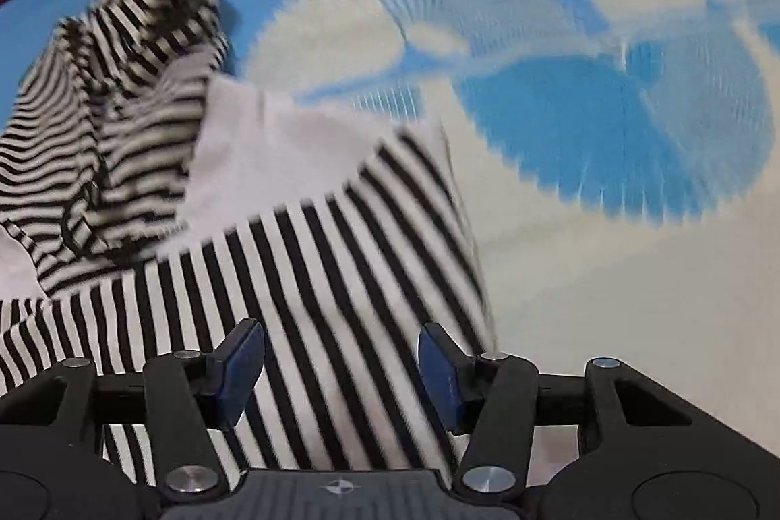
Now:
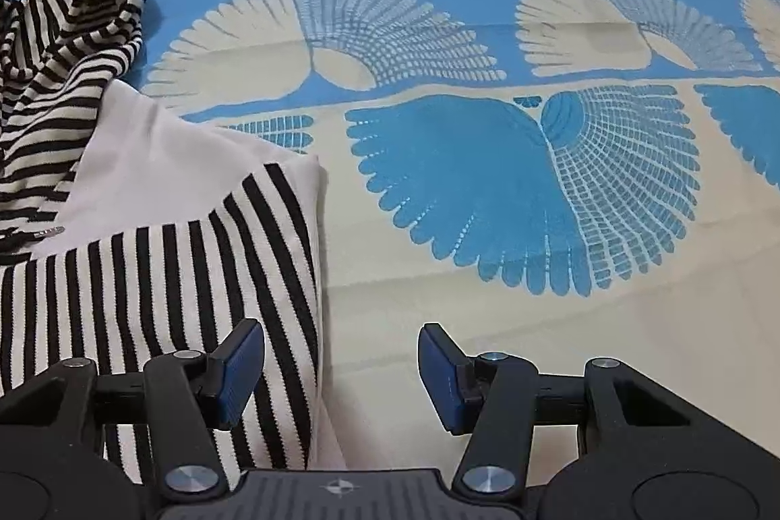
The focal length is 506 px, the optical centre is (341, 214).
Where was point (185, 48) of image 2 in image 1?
[272, 37]
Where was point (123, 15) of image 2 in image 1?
[203, 14]
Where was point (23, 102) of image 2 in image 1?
[117, 112]
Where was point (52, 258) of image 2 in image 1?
[184, 255]
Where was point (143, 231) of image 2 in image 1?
[282, 214]
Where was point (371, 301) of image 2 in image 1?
[514, 250]
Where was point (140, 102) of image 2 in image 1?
[246, 93]
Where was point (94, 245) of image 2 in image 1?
[228, 235]
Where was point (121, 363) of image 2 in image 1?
[279, 346]
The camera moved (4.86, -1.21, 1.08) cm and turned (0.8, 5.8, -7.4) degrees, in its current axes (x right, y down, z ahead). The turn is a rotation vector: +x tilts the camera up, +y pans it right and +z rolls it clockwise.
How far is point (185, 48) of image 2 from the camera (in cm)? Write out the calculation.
Match in image 1: (272, 37)
Lens distortion: too large to triangulate
Estimated depth ≈ 37.8 cm
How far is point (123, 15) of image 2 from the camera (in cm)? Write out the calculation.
Match in image 1: (203, 14)
Lens distortion: too large to triangulate
Estimated depth ≈ 35.9 cm
